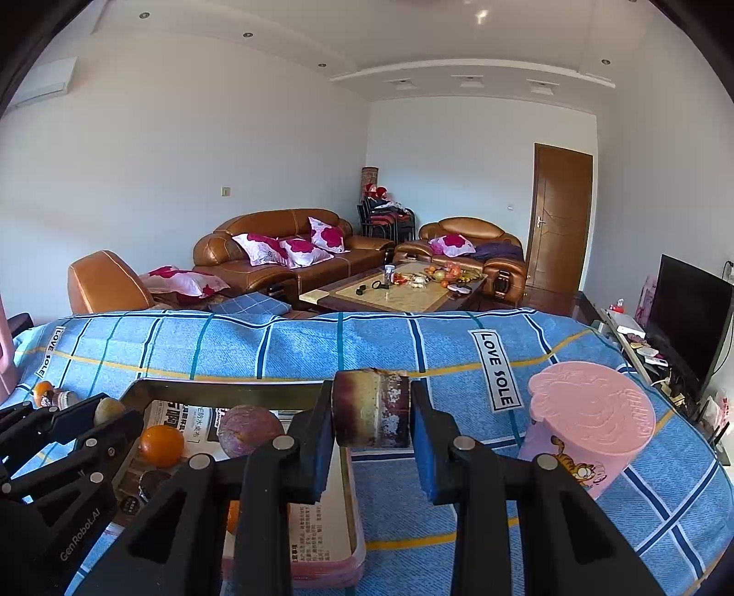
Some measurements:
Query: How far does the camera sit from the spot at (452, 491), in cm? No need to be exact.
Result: about 6 centimeters
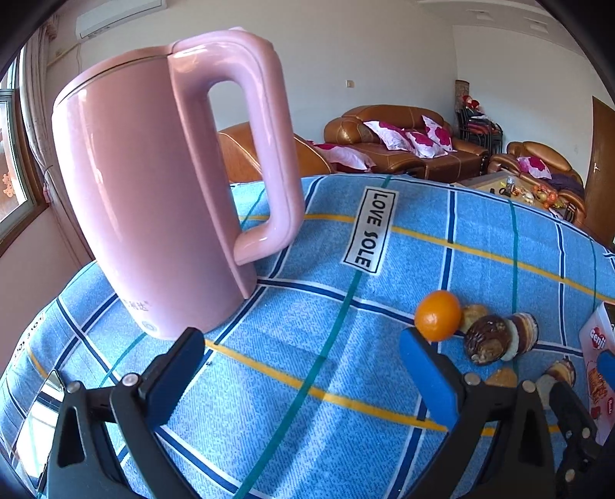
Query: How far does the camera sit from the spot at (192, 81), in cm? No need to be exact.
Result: about 10 centimeters
